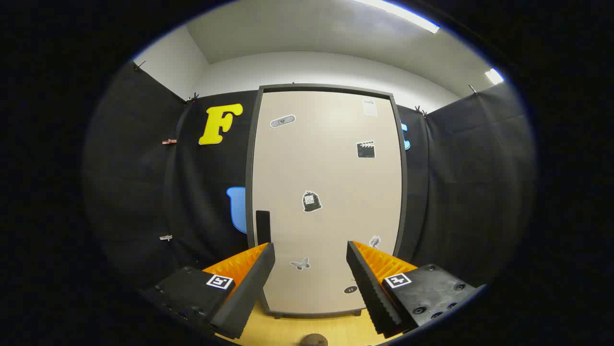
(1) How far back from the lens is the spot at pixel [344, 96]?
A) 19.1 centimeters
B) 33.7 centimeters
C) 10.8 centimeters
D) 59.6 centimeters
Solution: B)
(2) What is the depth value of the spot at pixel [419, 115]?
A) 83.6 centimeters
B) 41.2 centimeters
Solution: A)
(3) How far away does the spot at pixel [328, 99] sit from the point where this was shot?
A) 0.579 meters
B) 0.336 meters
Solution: B)
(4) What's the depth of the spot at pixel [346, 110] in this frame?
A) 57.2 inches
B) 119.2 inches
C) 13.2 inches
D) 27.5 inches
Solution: C)
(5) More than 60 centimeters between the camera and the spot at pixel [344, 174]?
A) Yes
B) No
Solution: B)
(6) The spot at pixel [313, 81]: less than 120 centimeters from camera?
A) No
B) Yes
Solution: B)
